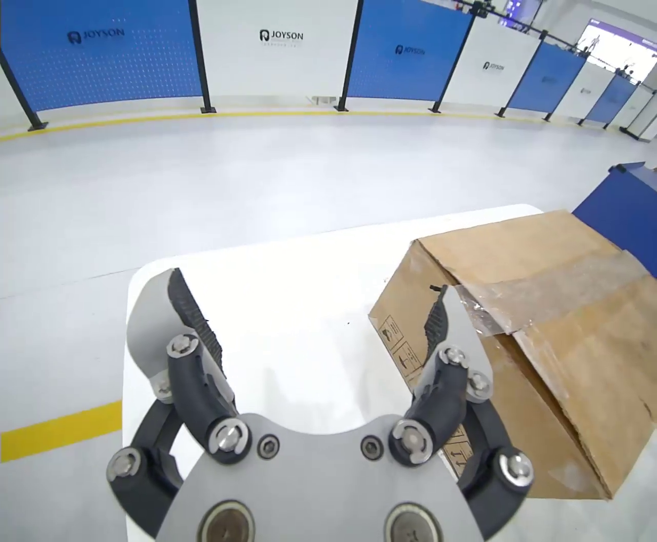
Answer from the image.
The surface at <478, 37> lies at roughly 2.62 meters from the camera.
The surface at <159, 148> lies at roughly 1.78 meters from the camera.
The surface at <229, 121> lies at roughly 2.22 meters from the camera.
The surface at <400, 98> lies at roughly 2.96 meters from the camera.
The surface at <195, 122> lies at roughly 2.11 meters from the camera.
The surface at <166, 113> lies at roughly 2.15 meters from the camera.
Looking through the camera, the surface at <378, 36> is about 2.33 meters away.
The estimated distance from the surface at <166, 113> to the surface at <229, 121> is 0.58 meters.
